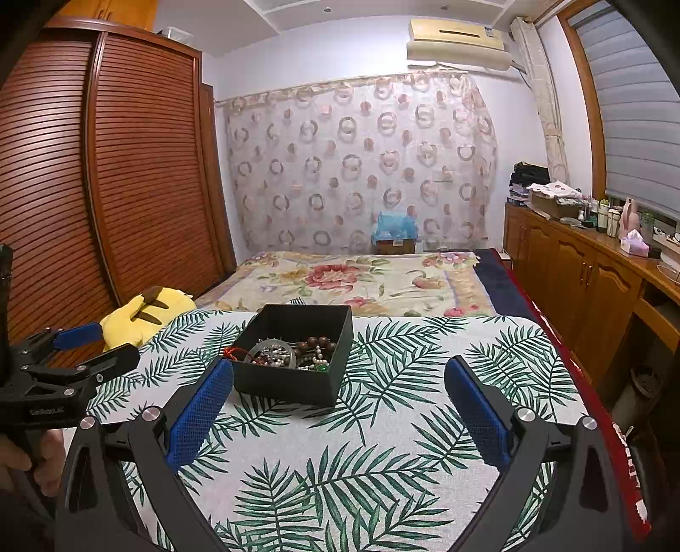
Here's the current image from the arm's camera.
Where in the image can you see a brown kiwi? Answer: There isn't a brown kiwi in this view.
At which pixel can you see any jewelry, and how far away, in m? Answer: column 291, row 355, 0.30 meters
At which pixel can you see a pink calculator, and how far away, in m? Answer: I can't answer that: there isn't a pink calculator in the photo.
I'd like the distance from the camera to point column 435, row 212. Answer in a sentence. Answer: The z-distance from the camera to point column 435, row 212 is 1.97 meters.
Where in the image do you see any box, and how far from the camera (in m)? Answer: column 293, row 387, 0.25 meters
